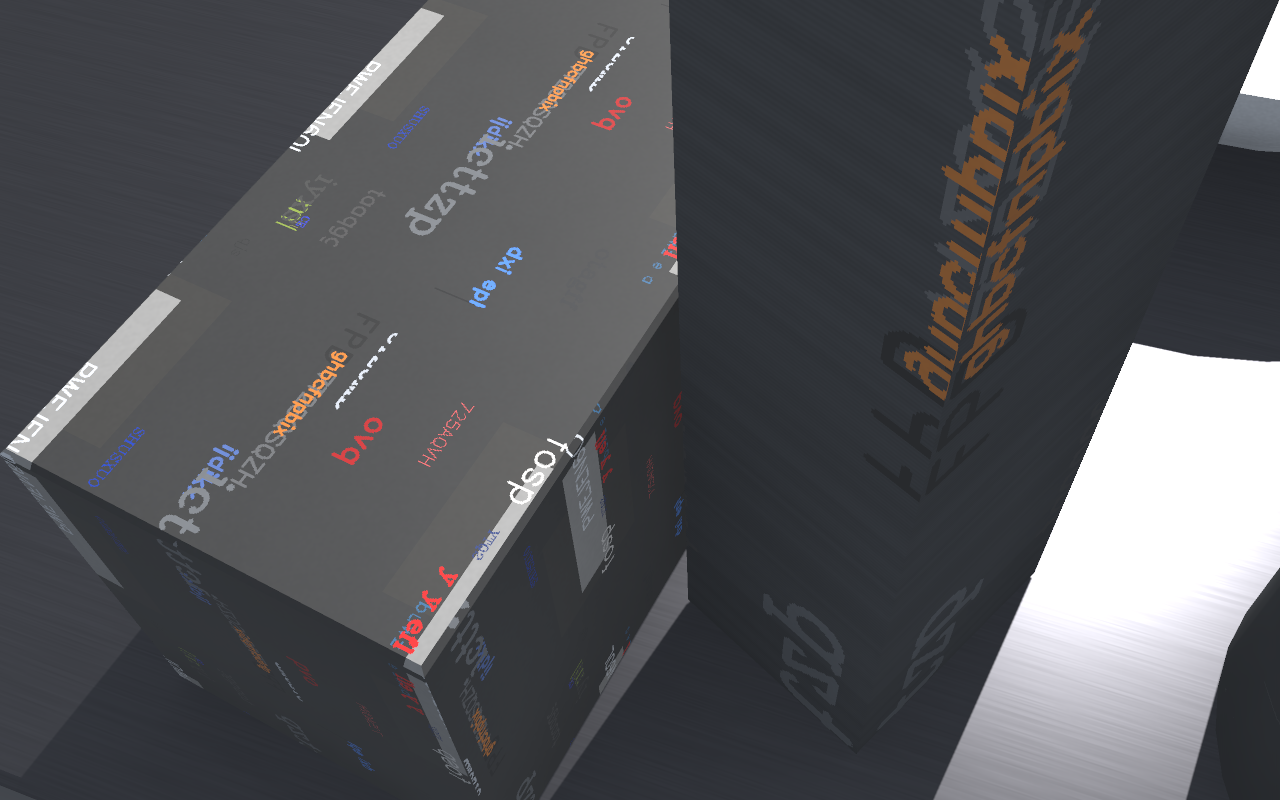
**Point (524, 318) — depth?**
Point (524, 318) appears at a camera distance of 17.7 cm.

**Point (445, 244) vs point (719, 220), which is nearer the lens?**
From the camera's viewpoint, the closer of point (445, 244) and point (719, 220) is point (719, 220).

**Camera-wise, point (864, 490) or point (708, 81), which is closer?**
Between point (864, 490) and point (708, 81), the lens is nearest to point (708, 81).

